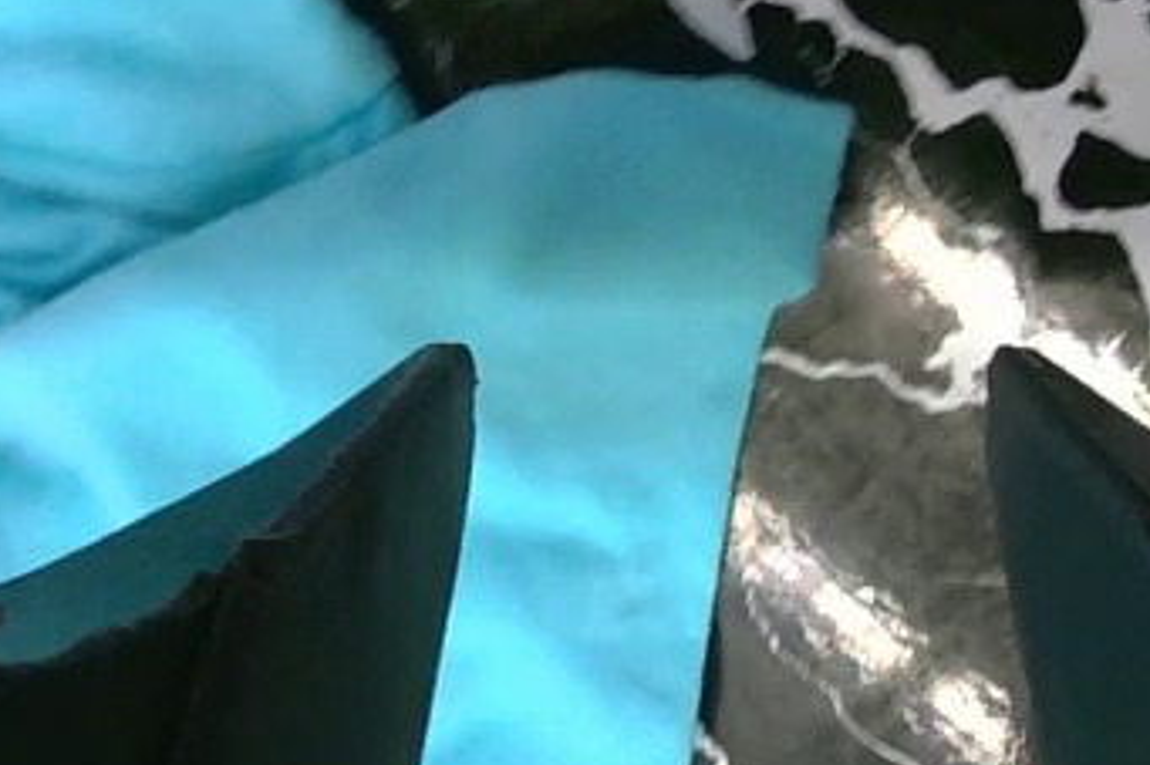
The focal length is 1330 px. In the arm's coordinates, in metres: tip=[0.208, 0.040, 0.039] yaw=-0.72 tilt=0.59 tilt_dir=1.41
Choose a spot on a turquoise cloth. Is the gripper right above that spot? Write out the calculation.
Turquoise cloth: at (48, 197)
Where the gripper would land: (783, 307)
Gap right in the image ≈ -0.112 m
Gap up in the image ≈ 0.004 m
Image right, in the arm's axes = (cos(yaw), sin(yaw)) = (cos(-0.72), sin(-0.72)) = (0.752, -0.659)
Image up, in the arm's axes = (-sin(yaw), cos(yaw)) = (0.659, 0.752)
Move = gap right * image right + gap up * image up = -0.112 * (0.752, -0.659) + 0.004 * (0.659, 0.752) = (-0.082, 0.077) m
Target = tip + move = (0.208, 0.040) + (-0.082, 0.077) = (0.126, 0.117) m
Length of the move = sqrt((-0.082)^2 + 0.077^2) = 0.112 m
Lined up (within 0.02 m)? 0.112 >= 0.02, so no
